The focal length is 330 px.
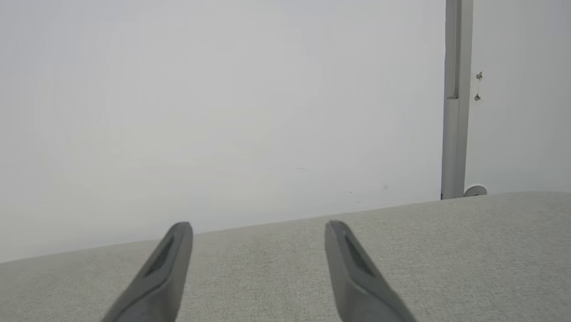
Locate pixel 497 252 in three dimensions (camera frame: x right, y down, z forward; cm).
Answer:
(21.8, 9.5, 35.5)

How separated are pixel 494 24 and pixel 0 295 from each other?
915mm

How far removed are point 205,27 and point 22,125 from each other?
1.356ft

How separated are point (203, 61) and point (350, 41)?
9.72 inches

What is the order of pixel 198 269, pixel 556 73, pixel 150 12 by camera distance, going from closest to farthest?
1. pixel 198 269
2. pixel 150 12
3. pixel 556 73

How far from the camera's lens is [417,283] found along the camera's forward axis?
32.4cm

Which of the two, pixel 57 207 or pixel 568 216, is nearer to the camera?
pixel 568 216

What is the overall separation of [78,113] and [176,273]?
0.626 metres

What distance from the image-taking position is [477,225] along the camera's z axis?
15.99 inches

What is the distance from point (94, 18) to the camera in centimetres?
52.5

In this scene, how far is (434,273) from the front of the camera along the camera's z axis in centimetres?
33.4

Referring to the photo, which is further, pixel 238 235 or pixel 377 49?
pixel 377 49

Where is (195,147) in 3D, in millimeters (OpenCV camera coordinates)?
(-172, -25, 614)

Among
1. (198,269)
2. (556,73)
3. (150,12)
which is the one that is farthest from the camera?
(556,73)

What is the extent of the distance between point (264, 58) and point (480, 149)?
47.9 cm

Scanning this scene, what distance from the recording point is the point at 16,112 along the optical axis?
57.7cm

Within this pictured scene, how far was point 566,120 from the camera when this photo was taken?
2.234 ft

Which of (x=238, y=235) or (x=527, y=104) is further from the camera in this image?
(x=527, y=104)

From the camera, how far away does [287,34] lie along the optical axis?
54.6cm

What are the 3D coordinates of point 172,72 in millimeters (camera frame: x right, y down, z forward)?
(-198, -155, 562)

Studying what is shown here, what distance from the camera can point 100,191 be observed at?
64.2cm

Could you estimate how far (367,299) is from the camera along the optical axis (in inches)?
3.06

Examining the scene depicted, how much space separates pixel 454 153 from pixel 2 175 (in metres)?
0.944
